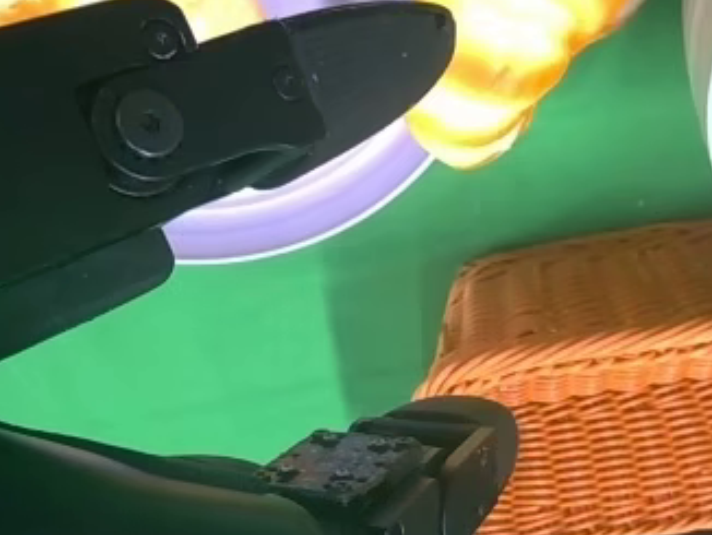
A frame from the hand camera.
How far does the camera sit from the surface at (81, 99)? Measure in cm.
Maybe 8.0 cm.
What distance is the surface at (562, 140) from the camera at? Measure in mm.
357 mm or so.
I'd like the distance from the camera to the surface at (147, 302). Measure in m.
It's roughly 0.397 m from the lens.
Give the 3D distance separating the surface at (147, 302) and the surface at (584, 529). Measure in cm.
I'd say 26.1 cm.
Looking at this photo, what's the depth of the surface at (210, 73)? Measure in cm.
Looks like 8.7 cm.
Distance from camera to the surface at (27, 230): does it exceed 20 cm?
No.
